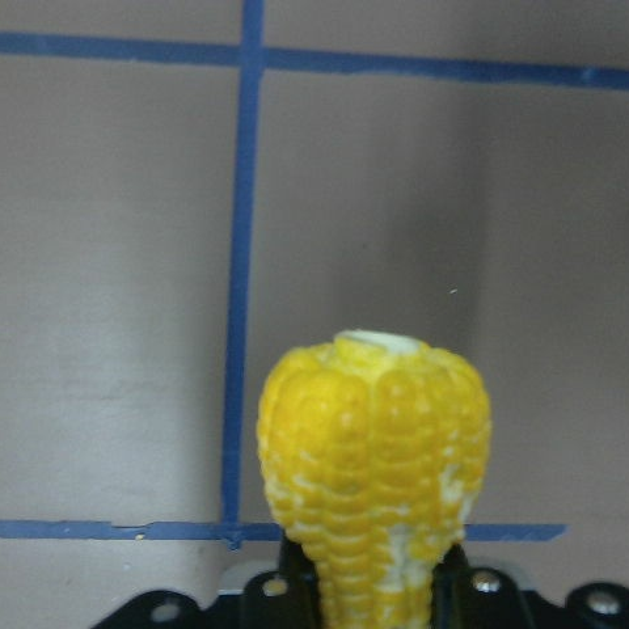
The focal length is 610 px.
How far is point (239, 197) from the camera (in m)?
0.30
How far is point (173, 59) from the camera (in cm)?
28.7
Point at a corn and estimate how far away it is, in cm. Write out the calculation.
Location: (376, 425)
Endpoints: (265, 479), (481, 479)
Size in the image = 481 - 265 = 216 px
Real size ≈ 4.3 cm
Depth = focal length × real size / size in the image = 610 × 4.3 / 216 = 12.1 cm
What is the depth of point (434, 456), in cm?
11.6
